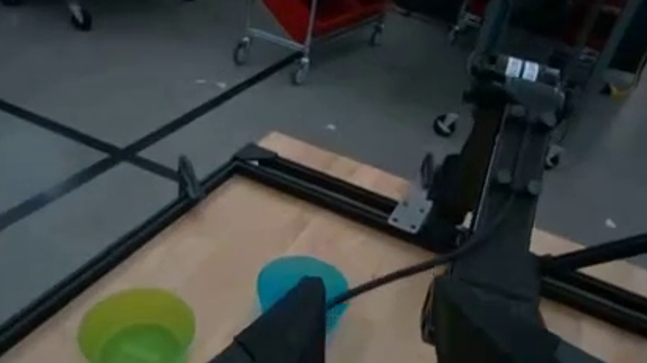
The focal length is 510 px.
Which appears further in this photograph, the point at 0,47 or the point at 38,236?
the point at 0,47

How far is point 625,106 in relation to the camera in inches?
152.46

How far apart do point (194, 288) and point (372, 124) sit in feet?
7.61

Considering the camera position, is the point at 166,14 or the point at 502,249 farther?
the point at 166,14

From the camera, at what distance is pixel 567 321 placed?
73.2cm

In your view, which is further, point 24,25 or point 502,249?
point 24,25

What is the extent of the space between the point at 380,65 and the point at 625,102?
6.474 ft

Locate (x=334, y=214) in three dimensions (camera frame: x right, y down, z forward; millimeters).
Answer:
(19, 56, 861)

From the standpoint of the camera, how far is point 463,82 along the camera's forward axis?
373.0 cm

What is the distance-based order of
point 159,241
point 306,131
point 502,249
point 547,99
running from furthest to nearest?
point 306,131, point 159,241, point 547,99, point 502,249

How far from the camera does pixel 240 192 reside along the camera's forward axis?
0.87 meters

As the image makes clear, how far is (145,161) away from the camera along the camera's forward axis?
2.22 meters

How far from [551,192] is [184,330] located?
7.925 feet

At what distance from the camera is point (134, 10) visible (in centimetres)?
375.3

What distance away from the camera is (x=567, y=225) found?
2.35 meters

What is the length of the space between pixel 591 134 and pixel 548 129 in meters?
3.32

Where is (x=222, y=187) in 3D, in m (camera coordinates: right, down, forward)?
(-0.171, 0.011, 0.875)

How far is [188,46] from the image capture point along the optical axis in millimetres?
3353

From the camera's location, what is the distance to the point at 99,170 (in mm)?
2108

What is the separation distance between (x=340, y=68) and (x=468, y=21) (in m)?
1.71

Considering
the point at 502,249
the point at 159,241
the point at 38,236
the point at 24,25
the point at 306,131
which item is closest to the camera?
the point at 502,249

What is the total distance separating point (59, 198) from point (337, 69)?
2.10 m

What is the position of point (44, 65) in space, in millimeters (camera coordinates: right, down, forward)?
(-1495, -623, 2806)
